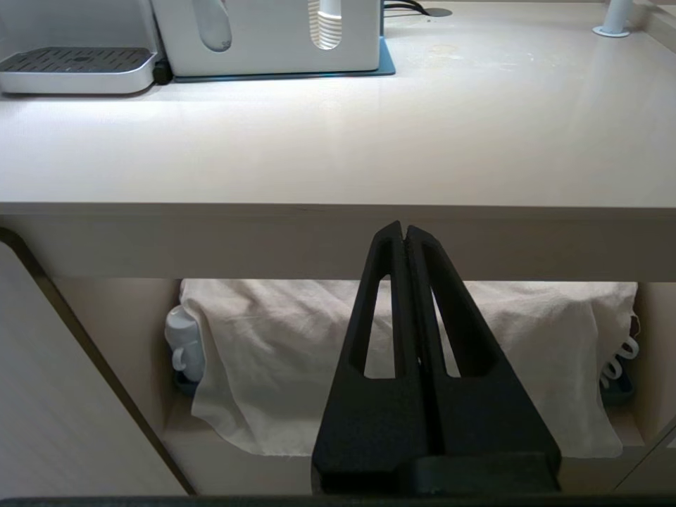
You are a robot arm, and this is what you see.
The distance between the lens and the spot at (x=514, y=323) is 69.5 centimeters.
The spot at (x=595, y=105) is at a depth of 54.2 centimeters.
The depth of the spot at (x=653, y=423) is 71.3 centimeters.
Of the spot at (x=122, y=190) and the spot at (x=462, y=36), the camera is farther from the spot at (x=462, y=36).
The spot at (x=91, y=147) is at a depth of 49.6 centimeters.
